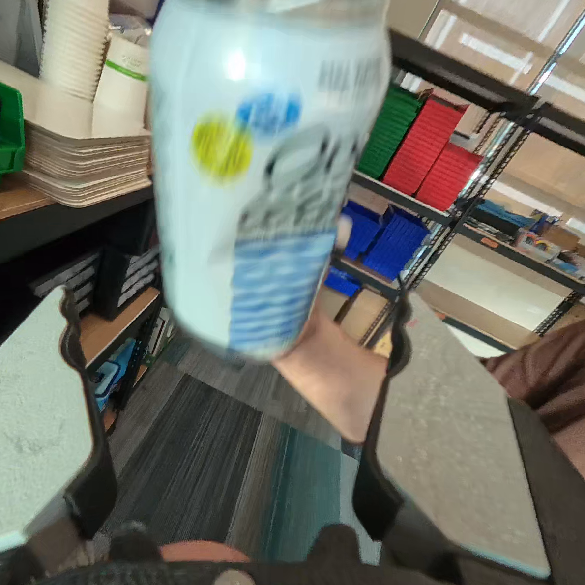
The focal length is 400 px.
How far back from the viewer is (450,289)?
3.322m

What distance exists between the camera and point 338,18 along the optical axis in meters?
0.099

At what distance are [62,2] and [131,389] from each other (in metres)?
1.358

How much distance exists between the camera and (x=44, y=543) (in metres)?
0.054

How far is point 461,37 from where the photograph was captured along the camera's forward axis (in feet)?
9.126

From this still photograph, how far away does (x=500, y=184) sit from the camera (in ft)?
9.864

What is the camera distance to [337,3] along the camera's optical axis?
10.0 cm

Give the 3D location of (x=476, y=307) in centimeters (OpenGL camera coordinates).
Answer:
(136.6, -14.5, -327.7)

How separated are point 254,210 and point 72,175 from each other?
0.420 m

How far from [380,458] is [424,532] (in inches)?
0.52

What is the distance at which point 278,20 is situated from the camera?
0.314ft

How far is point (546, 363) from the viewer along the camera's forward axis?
48.0 centimetres

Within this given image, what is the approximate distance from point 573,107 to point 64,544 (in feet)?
11.577

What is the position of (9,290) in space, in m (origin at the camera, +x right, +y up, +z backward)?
(-0.497, 0.001, -0.628)

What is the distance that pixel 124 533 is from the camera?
2.11 inches

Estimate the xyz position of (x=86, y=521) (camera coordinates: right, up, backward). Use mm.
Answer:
(-37, -41, -62)
